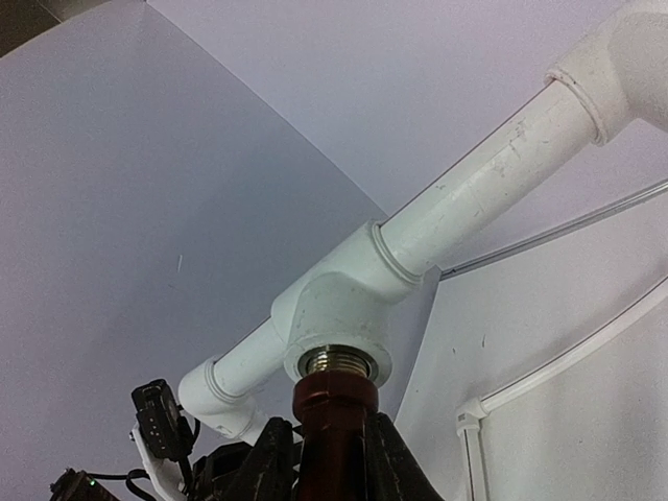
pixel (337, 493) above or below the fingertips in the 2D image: Below.
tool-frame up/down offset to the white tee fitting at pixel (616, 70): Up by 104 mm.
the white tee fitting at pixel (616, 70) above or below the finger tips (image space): Above.
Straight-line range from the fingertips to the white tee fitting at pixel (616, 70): 143 mm.
